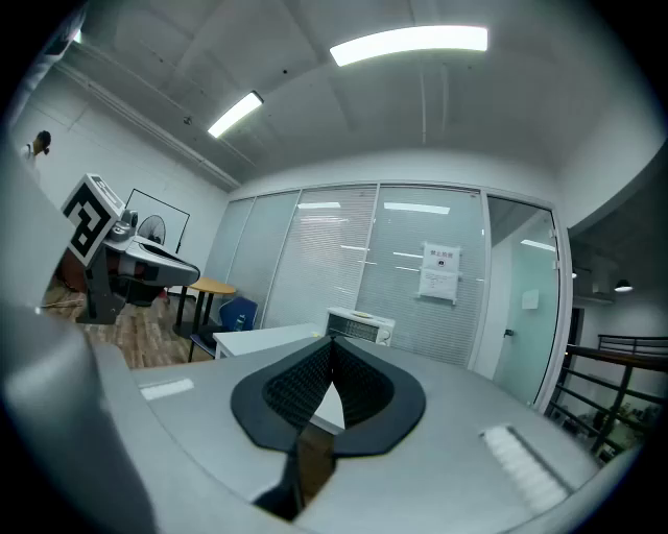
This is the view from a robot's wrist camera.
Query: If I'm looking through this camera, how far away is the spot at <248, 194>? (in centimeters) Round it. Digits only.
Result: 272
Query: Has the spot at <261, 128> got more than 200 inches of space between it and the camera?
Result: no
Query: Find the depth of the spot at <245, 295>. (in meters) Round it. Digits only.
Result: 2.03
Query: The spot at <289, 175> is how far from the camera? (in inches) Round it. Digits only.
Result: 90
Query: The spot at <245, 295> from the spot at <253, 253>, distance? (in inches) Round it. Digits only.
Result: 24
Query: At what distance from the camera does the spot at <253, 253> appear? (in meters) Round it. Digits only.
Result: 2.16
